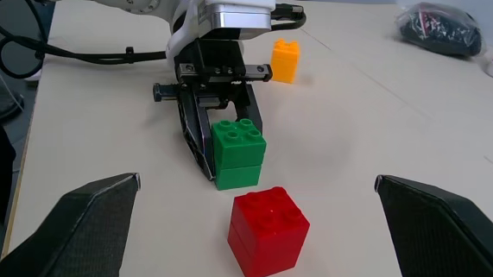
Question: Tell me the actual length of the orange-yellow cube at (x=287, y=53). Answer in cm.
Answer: 4 cm

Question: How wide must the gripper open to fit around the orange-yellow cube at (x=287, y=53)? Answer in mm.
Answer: 28 mm

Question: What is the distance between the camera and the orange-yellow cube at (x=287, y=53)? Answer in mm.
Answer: 376 mm

